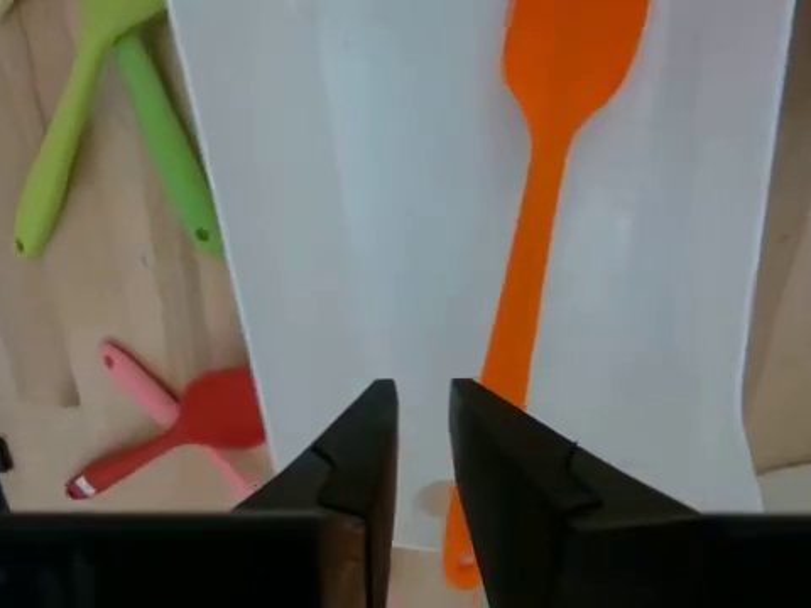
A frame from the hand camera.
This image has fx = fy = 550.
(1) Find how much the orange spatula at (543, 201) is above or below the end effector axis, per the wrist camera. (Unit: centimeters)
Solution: up 2.8
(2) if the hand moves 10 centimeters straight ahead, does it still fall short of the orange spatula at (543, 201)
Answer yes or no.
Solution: no
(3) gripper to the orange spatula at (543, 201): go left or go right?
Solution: right
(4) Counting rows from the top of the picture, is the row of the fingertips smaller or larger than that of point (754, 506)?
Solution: smaller
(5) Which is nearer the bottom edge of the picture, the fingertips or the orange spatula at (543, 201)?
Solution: the fingertips
